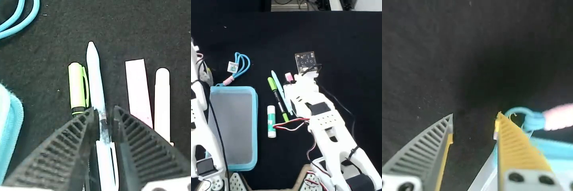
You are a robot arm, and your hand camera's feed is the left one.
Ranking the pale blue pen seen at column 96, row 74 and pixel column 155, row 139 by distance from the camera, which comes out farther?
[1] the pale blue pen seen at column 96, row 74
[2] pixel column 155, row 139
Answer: [1]
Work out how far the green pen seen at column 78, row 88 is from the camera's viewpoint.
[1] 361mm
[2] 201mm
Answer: [2]
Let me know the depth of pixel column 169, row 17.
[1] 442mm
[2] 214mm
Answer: [2]
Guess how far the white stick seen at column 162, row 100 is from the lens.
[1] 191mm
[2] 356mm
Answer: [1]
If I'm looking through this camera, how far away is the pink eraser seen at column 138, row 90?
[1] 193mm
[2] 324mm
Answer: [1]
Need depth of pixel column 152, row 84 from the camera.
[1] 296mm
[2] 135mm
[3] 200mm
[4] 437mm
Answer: [3]
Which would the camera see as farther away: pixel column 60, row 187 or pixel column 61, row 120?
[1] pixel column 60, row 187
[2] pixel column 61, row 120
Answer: [2]
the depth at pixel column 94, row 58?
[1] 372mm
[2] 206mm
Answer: [2]
